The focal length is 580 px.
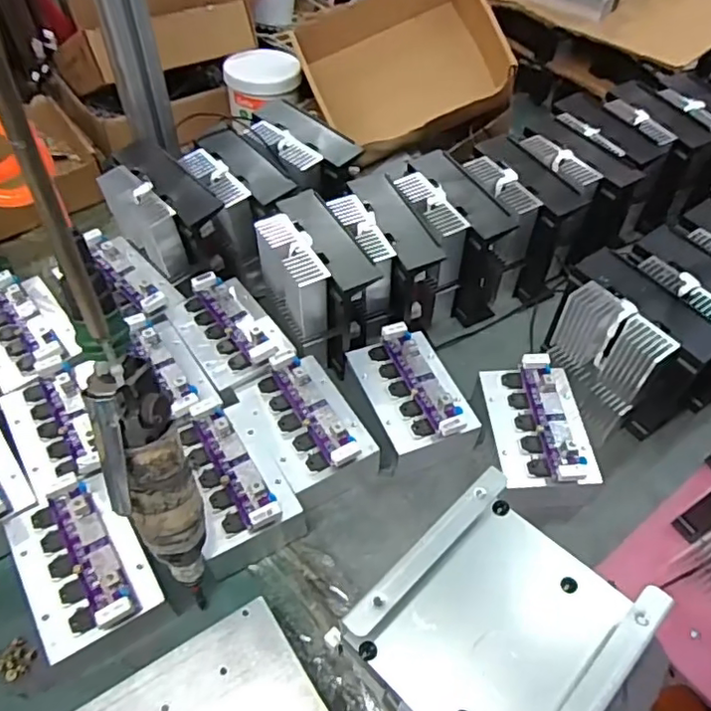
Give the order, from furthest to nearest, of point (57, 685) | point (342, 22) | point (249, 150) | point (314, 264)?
1. point (342, 22)
2. point (249, 150)
3. point (314, 264)
4. point (57, 685)

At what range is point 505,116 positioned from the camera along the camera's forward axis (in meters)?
0.714

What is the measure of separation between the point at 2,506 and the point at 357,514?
10.66 inches

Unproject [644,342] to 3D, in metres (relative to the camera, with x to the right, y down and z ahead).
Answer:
(0.235, -0.008, 0.474)

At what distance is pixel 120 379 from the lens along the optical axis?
30.4 cm

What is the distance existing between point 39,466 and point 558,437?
42.3cm

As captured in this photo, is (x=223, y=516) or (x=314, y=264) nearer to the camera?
(x=223, y=516)

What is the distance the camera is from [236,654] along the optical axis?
14.41 inches

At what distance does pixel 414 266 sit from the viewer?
517 mm

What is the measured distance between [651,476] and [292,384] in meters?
0.335

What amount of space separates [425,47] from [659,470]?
584 mm

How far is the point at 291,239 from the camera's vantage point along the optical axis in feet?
1.733

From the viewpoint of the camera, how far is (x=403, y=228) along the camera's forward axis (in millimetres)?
541

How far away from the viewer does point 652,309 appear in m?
0.484

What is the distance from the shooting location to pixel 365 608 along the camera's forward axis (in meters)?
0.284

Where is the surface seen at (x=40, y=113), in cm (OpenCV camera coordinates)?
(-40.4, -30.3, 78.1)

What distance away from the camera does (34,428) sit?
478 millimetres

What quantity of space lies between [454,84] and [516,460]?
0.540 metres

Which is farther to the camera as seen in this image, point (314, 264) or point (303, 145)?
point (303, 145)

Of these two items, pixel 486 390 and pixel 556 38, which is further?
pixel 556 38

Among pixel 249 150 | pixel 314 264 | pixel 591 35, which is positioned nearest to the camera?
pixel 314 264

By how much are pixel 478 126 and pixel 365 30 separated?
0.182 m

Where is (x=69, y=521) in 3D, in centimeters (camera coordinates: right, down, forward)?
(-21.1, 12.5, 42.1)
